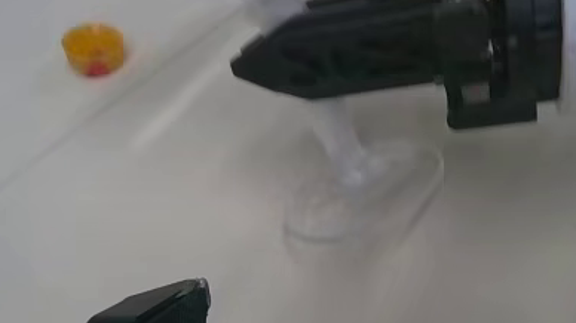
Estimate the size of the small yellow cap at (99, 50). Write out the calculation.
Real size ~ 2.9 cm
Edges: (64, 50), (125, 50)
Size in the image = 125 - 64 = 61 px
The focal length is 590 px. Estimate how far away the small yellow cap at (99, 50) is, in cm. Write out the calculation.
Depth = focal length * real size / size in the image = 590 * 2.9 / 61 = 28.0 cm
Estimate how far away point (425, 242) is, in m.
0.233
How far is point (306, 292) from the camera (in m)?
0.220
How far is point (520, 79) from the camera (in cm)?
16.6
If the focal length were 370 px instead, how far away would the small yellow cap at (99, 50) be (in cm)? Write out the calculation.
Depth = focal length * real size / size in the image = 370 * 2.9 / 61 = 17.6 cm
